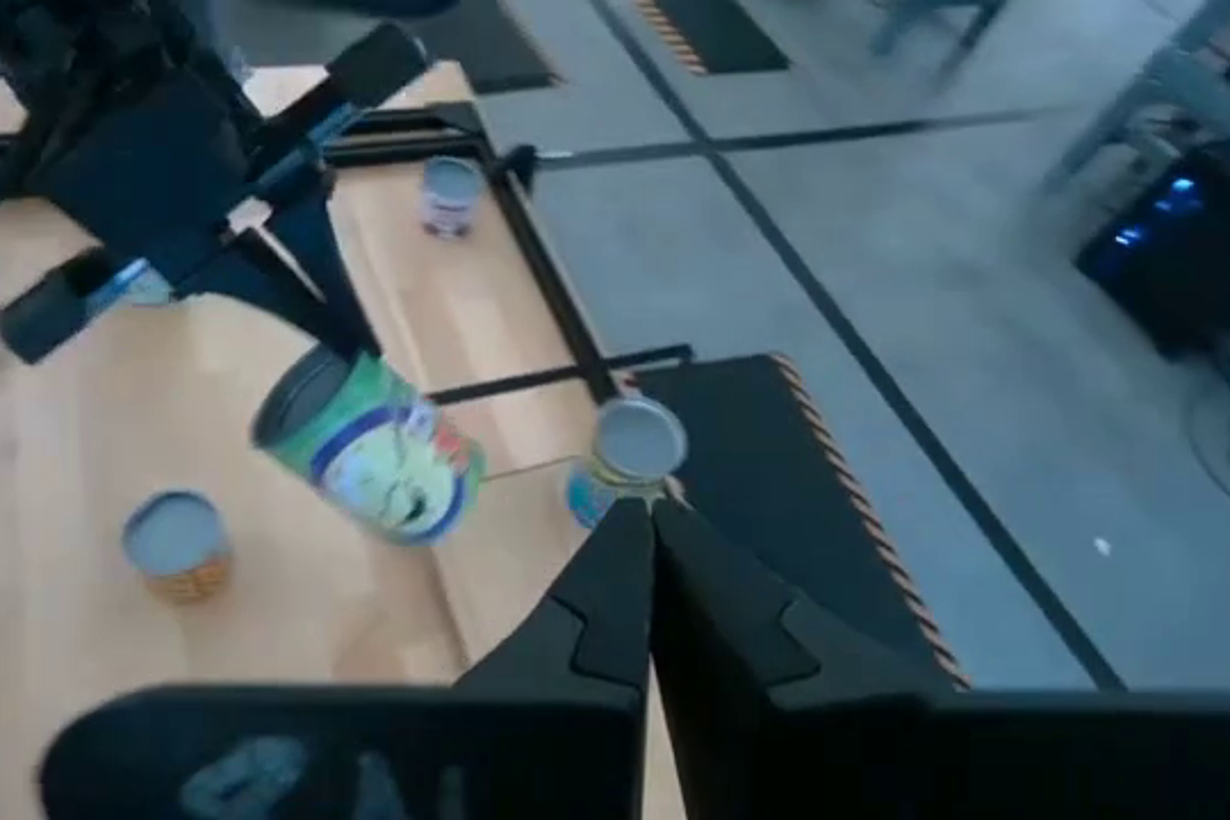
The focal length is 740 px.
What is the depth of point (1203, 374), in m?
2.372
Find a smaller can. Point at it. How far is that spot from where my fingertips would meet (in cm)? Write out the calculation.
Where the fingertips would meet: pixel (640, 530), depth ≈ 10.9 cm
Smaller can: pixel (176, 547), depth ≈ 50.8 cm
Ahead = object depth − fingertip depth = 50.8 − 10.9 = 39.9 cm
Right of the fingertips ≈ -28.3 cm
Down from the fingertips ≈ 8.1 cm
Straight-line distance = √(ahead² + right² + down²) = √(39.9² + (-28.3)² + 8.1²) = 49.6 cm
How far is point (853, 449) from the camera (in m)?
1.887
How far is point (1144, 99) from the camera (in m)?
2.547
